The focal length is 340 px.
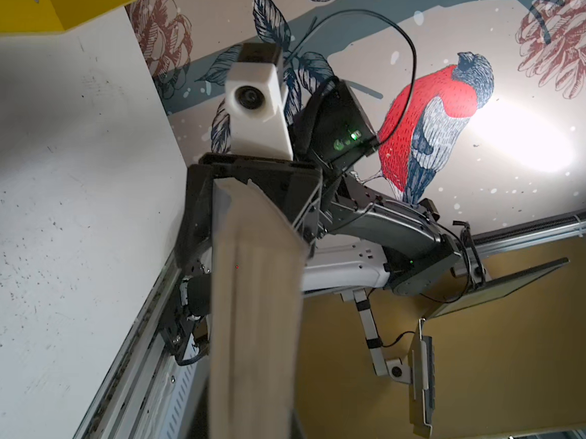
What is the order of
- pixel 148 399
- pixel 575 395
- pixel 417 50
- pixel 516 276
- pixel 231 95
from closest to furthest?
pixel 231 95 → pixel 148 399 → pixel 417 50 → pixel 516 276 → pixel 575 395

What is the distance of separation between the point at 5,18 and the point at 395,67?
0.662 meters

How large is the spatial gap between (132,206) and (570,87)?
0.854m

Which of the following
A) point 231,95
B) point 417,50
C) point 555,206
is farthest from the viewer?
point 555,206

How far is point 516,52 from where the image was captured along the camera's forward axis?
0.715 metres

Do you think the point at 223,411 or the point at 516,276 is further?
the point at 516,276

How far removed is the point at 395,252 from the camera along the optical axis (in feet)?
1.777

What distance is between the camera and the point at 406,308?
96.6 centimetres

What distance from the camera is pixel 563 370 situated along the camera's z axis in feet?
3.670

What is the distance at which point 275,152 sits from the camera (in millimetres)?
275

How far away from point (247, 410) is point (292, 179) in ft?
0.645

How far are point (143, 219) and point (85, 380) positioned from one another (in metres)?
0.231

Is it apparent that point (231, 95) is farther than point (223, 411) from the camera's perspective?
Yes

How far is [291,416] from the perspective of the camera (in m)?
0.075

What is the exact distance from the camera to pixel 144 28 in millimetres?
679

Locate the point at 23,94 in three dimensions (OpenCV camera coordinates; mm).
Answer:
(-286, -123, 316)

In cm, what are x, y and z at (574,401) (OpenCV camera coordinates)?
(77.5, 47.1, 115.8)

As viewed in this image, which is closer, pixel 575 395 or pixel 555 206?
pixel 555 206

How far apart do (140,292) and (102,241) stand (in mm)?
97

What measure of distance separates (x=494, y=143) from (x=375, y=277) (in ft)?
1.486

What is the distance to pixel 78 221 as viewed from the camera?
364 millimetres

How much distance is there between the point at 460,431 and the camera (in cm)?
120.9

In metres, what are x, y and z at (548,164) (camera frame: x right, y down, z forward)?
(0.539, -0.117, 0.830)
